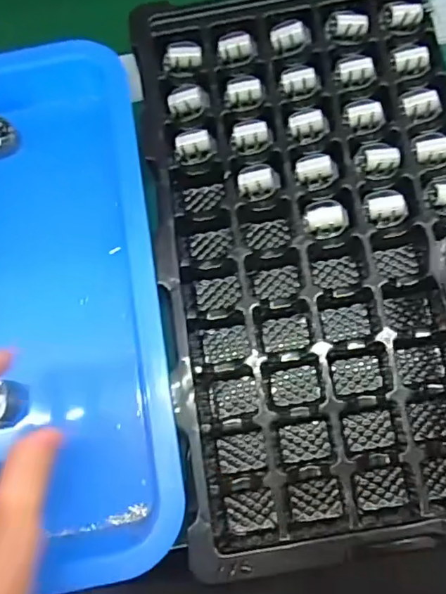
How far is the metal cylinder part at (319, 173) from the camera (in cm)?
33.0
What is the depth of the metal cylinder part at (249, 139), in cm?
33.7
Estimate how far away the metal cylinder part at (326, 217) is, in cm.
32.8
